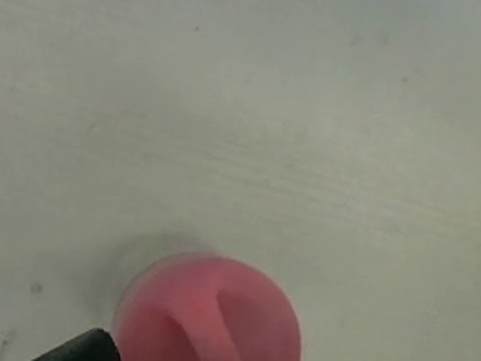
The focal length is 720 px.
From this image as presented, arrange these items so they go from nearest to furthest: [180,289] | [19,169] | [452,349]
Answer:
1. [180,289]
2. [19,169]
3. [452,349]

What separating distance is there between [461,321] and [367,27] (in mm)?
130

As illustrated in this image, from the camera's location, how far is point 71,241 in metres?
0.28

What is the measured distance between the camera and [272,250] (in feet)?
0.94

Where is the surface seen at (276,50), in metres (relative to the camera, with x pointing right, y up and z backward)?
(0.015, 0.050, -0.293)

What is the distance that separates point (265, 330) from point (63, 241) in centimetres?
13.7

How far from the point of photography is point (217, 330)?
15.2 centimetres

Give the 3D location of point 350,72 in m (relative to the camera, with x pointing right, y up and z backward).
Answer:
(0.045, 0.043, -0.297)

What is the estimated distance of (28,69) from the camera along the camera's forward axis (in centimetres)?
27.9

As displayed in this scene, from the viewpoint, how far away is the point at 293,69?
293 mm

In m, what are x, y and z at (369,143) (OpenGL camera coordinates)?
(0.053, 0.015, -0.297)

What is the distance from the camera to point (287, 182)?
29.1 cm

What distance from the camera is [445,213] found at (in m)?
0.30

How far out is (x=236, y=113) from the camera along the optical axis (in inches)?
11.37

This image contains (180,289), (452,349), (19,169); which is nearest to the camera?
(180,289)

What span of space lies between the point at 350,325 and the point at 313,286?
23 millimetres

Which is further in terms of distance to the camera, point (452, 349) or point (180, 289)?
point (452, 349)

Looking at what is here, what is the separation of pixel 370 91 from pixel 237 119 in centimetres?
5.6

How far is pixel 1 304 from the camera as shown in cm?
27.2

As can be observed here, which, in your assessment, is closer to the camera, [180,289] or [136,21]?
[180,289]

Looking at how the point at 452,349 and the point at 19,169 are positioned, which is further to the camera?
the point at 452,349

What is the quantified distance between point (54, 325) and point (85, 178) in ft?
0.18

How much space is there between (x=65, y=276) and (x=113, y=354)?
0.12 meters
